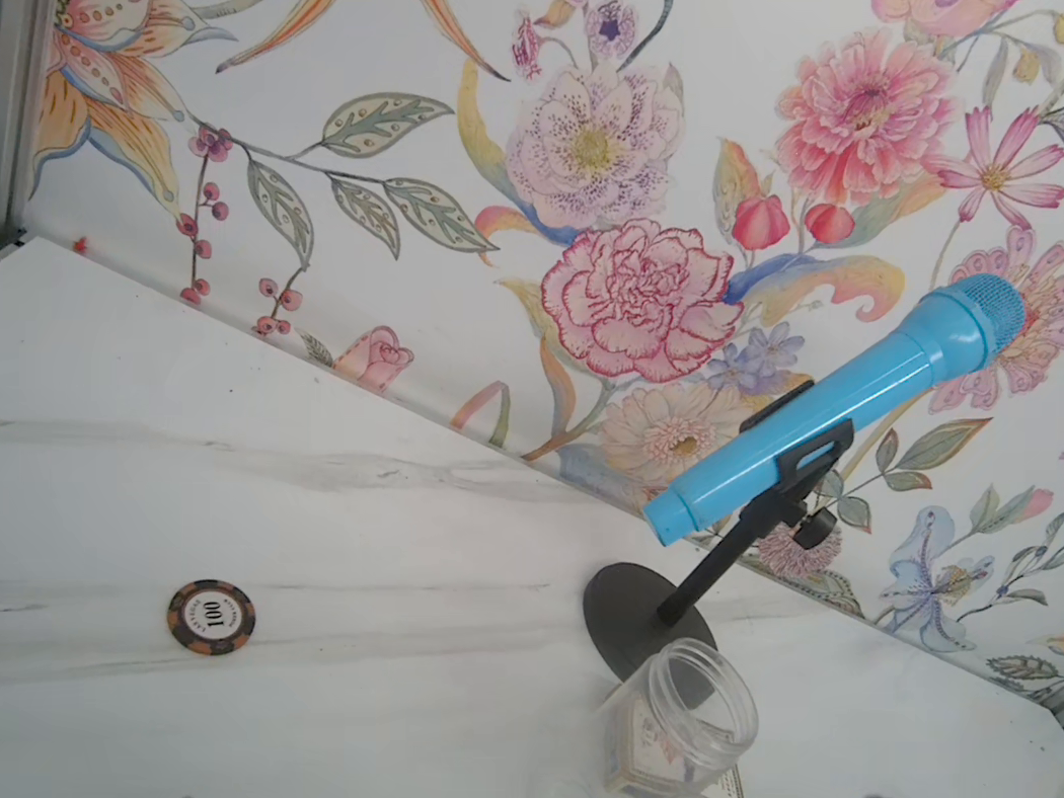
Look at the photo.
Moving a pointer rightward across the image, is the blue toy microphone near [764, 471] reached after the poker chip near [210, 611]?
yes

After trading the spots of the poker chip near [210, 611] and the blue toy microphone near [764, 471], which way would the blue toy microphone near [764, 471] have moved in the picture, left or right?
left

If a banner gradually covered the image from the top down, which of the poker chip near [210, 611] or the blue toy microphone near [764, 471] would be hidden first?
the blue toy microphone

